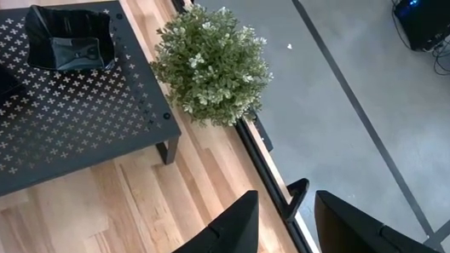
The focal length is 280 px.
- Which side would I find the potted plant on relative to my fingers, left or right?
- Left
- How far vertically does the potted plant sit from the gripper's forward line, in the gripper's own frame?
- 36 mm up
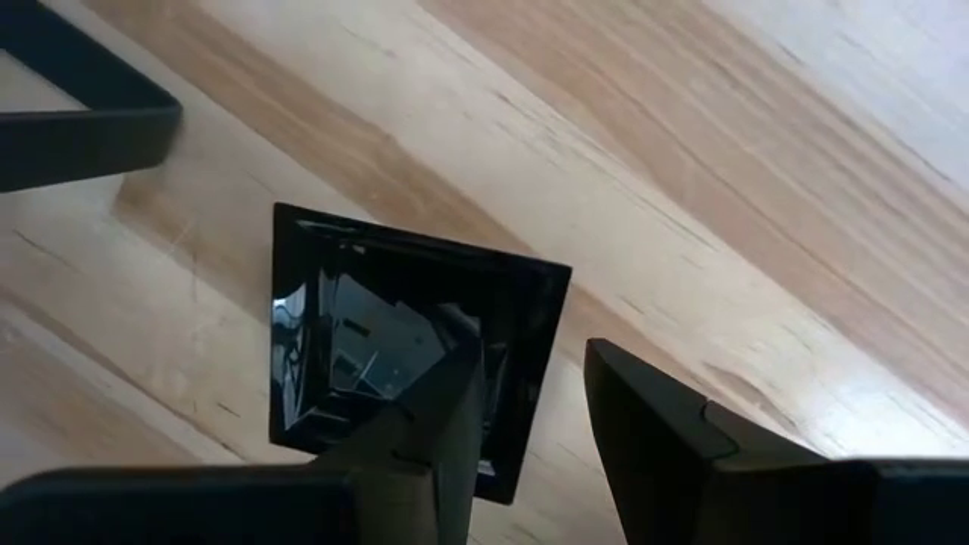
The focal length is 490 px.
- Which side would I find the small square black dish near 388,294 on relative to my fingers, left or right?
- Left
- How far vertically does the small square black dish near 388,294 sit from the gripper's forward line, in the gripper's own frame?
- 8 mm up
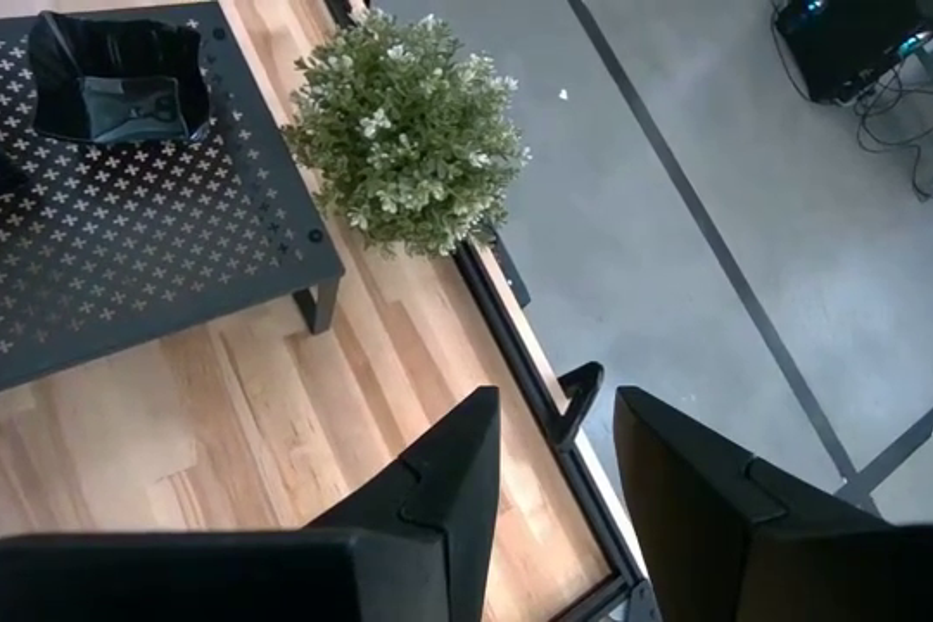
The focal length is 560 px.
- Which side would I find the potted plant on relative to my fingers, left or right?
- Left
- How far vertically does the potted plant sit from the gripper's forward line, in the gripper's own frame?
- 36 mm up
